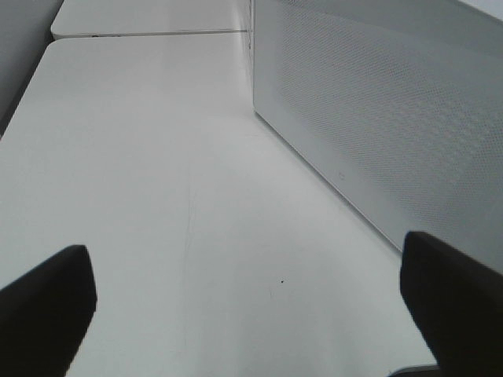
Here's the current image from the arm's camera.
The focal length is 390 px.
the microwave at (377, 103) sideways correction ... 12 cm to the right
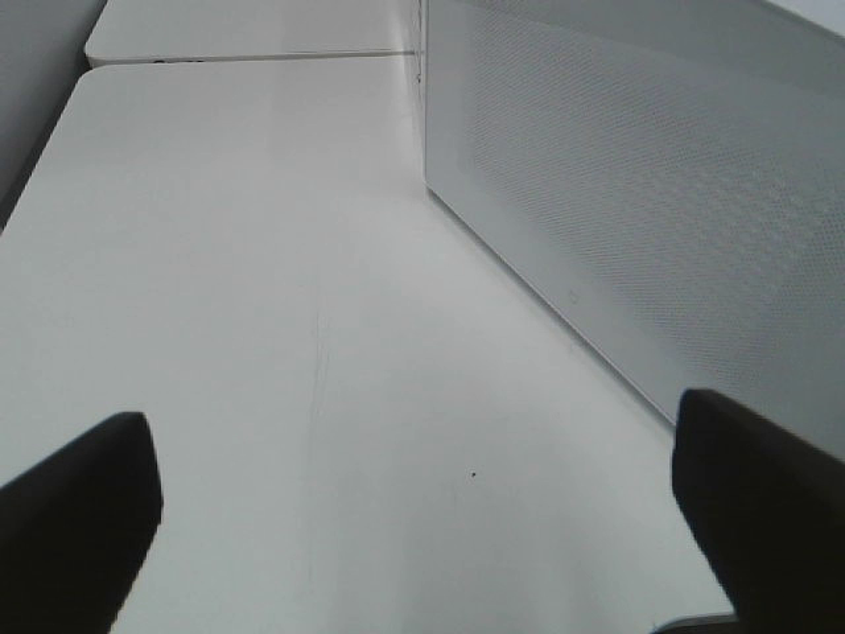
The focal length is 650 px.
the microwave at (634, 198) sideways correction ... 12 cm to the right
